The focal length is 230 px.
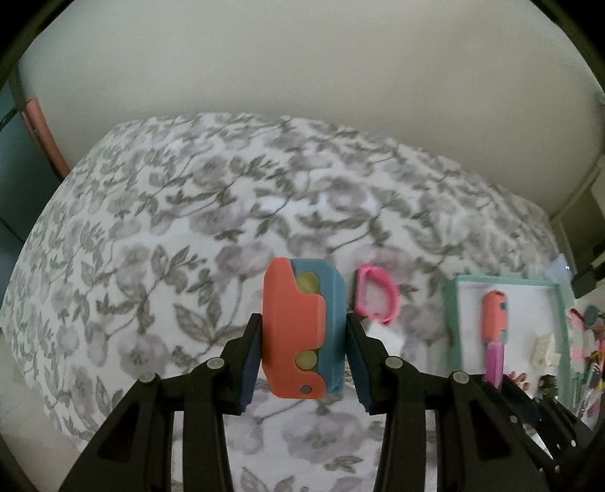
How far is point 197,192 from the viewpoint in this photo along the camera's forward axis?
30.6 cm

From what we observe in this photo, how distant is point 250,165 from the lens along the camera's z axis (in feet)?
1.090

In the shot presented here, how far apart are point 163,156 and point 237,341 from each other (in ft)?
1.383

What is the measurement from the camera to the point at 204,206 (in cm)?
29.3

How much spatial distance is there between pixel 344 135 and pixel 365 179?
126 mm

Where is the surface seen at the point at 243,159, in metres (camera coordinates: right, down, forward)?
(-0.093, -0.160, 0.340)

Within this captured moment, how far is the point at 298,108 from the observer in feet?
1.351

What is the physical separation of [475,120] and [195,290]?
22.57 inches

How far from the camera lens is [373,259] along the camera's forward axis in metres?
0.260

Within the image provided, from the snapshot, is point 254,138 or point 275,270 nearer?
point 275,270

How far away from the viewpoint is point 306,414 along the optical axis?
18.2 cm

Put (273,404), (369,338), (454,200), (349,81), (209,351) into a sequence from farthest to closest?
(349,81)
(454,200)
(209,351)
(273,404)
(369,338)

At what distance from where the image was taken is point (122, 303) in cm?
22.1

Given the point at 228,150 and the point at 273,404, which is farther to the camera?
the point at 228,150

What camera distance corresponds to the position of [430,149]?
1.320 feet

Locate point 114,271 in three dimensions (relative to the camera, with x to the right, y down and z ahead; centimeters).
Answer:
(-25.4, 1.6, 24.0)

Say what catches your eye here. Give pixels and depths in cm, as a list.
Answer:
- flowered cloth [170, 234]: 26.5 cm

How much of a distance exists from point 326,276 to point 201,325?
0.170 meters
